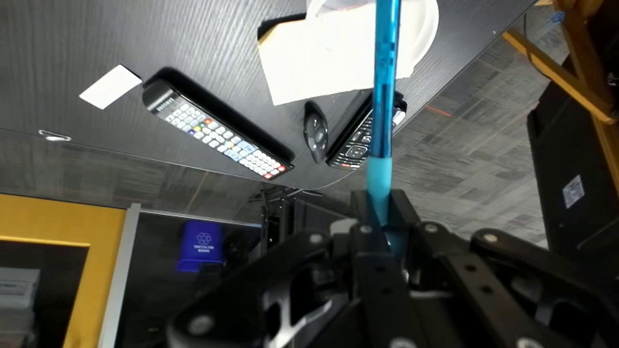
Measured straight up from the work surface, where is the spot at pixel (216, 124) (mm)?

23 mm

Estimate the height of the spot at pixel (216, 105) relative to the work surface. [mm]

0 mm

